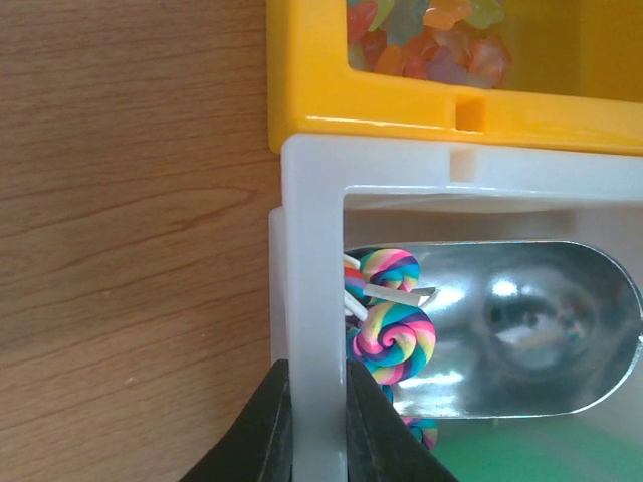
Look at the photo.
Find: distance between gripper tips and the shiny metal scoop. About 84 millimeters
